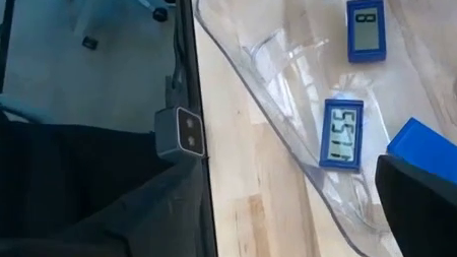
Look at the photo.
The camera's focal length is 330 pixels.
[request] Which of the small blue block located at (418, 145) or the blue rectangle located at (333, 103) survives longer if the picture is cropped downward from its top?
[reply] the small blue block
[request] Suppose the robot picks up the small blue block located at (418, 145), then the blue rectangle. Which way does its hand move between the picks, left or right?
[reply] left
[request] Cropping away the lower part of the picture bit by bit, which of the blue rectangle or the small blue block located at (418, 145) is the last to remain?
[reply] the blue rectangle
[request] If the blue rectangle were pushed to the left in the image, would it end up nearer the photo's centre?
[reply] yes
